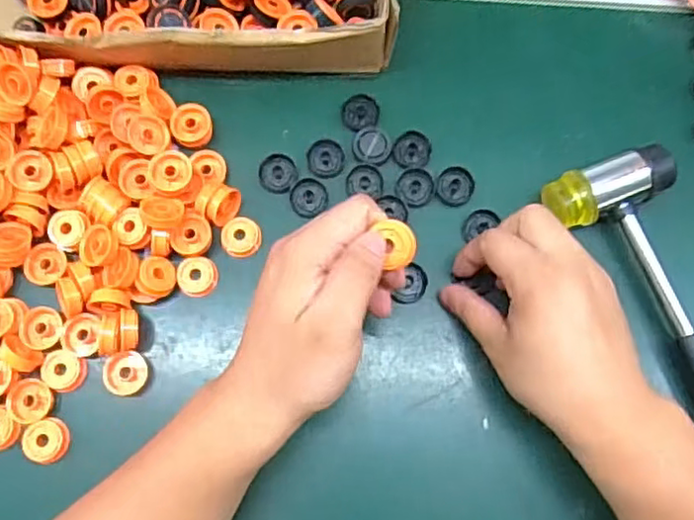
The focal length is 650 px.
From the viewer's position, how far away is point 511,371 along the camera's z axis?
35.3 cm

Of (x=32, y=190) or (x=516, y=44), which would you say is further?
(x=516, y=44)

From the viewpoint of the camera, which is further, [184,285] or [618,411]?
[184,285]

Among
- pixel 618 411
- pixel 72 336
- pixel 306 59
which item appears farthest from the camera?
pixel 306 59

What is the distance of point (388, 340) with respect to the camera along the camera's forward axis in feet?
1.328

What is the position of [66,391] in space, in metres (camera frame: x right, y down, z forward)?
(-0.169, 0.080, 0.391)

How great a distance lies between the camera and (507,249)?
0.352 metres

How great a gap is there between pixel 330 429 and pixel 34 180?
0.239 m

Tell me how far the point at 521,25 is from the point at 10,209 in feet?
1.208

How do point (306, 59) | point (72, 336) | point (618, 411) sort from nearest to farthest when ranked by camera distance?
point (618, 411), point (72, 336), point (306, 59)

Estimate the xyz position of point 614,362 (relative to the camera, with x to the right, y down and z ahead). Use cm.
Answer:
(13.8, 5.3, 33.6)

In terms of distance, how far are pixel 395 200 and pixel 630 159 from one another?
0.146 metres

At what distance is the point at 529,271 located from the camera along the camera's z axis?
0.342 m

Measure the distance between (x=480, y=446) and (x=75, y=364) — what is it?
251 mm

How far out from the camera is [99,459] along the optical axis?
1.269ft

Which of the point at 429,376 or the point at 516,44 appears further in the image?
the point at 516,44

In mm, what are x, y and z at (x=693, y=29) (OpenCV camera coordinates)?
(243, -162, 456)

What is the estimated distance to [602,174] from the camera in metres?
0.400

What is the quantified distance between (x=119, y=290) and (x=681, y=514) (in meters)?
0.328

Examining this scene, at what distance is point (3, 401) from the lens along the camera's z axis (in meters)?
0.384

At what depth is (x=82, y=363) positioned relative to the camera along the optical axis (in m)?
0.396

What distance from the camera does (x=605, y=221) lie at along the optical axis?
1.349ft

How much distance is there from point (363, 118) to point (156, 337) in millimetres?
197
